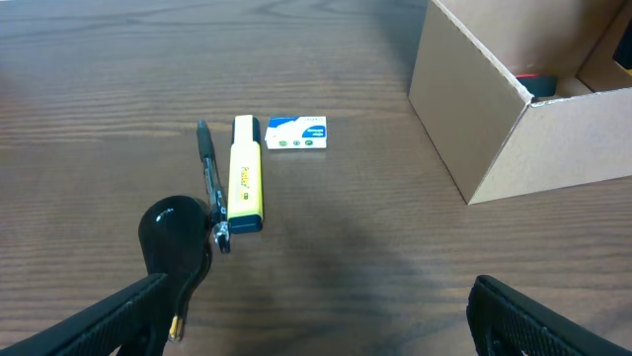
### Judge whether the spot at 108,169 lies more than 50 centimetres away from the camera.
No

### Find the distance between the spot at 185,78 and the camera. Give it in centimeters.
35.9

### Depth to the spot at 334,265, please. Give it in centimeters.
22.0

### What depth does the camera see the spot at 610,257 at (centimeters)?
21.7

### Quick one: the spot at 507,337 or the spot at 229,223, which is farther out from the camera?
spot at 229,223

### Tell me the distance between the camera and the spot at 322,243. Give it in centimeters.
23.0

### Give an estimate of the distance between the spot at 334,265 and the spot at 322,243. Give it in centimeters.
1.8

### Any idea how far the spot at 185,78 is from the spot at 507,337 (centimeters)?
37.6

